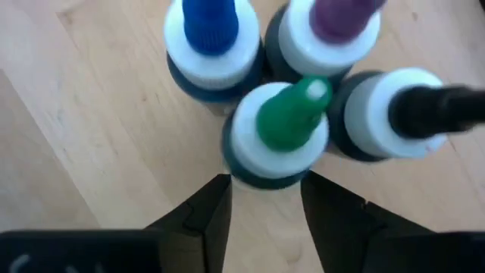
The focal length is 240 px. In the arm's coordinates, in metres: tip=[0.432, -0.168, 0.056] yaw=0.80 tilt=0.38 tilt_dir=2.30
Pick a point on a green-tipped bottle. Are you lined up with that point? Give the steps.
Green-tipped bottle: at (284, 122)
Where the gripper would land: (268, 178)
Gap right in the image ≈ -0.002 m
Gap up in the image ≈ 0.022 m
Image right, in the arm's axes = (cos(yaw), sin(yaw)) = (cos(0.80), sin(0.80)) = (0.697, 0.717)
Image up, in the arm's axes = (-sin(yaw), cos(yaw)) = (-0.717, 0.697)
Move = gap right · image right + gap up · image up = -0.002 · (0.697, 0.717) + 0.022 · (-0.717, 0.697) = (-0.017, 0.014) m
Target = tip + move = (0.432, -0.168) + (-0.017, 0.014) = (0.415, -0.154) m
Distance to move = √((-0.017)² + 0.014²) = 0.022 m
Lined up (within 0.02 m)? 0.022 ≥ 0.02, so no
